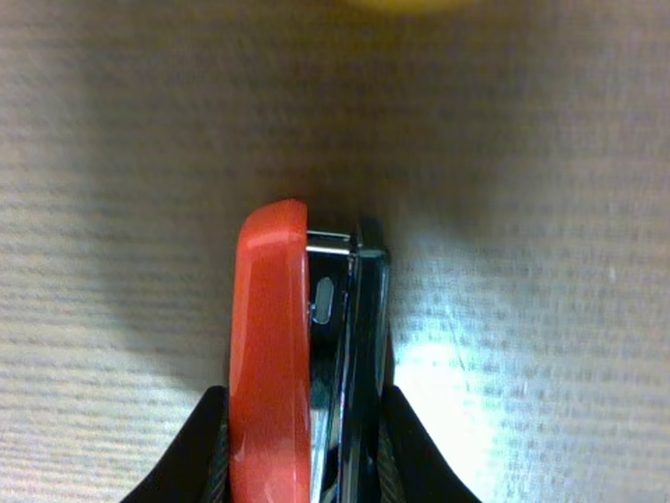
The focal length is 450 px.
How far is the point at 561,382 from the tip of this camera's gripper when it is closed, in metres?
0.055

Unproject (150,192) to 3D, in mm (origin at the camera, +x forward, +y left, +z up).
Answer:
(81, 34, 11)

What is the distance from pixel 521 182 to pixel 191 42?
60 millimetres

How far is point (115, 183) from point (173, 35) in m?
0.028

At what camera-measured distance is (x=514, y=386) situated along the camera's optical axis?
0.097m

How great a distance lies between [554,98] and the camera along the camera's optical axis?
7.6 centimetres

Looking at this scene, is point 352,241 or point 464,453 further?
point 464,453

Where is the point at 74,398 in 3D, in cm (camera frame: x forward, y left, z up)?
(9.8, 5.9, -3.3)

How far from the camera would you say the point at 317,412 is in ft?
0.247

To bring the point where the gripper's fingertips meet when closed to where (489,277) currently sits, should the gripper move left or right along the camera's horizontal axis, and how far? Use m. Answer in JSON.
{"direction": "right", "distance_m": 0.037}

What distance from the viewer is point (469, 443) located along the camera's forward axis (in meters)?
0.102

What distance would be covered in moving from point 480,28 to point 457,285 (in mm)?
44

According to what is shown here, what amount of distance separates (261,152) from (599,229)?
6.2 centimetres

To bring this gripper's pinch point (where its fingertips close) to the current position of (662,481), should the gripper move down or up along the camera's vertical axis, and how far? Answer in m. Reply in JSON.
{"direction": "down", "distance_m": 0.017}

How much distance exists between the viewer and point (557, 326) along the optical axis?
0.092 meters

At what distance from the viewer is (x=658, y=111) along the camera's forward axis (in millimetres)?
77

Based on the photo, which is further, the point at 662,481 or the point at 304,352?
the point at 662,481

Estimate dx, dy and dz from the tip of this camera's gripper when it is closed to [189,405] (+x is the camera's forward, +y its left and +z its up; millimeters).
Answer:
(4, 24, 0)

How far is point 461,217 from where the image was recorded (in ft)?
0.274

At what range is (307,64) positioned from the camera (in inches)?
2.90

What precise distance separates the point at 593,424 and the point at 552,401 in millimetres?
11

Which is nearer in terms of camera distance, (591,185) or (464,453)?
(591,185)

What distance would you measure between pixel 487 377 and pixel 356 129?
57 mm

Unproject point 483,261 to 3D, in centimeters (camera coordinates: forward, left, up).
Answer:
(8.7, -2.7, -0.2)

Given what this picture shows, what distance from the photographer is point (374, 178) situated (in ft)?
0.265
